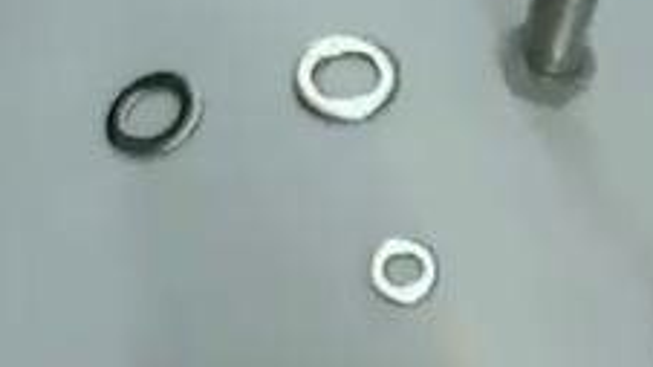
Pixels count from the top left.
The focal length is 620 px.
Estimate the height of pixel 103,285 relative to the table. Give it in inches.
Around 0.0in
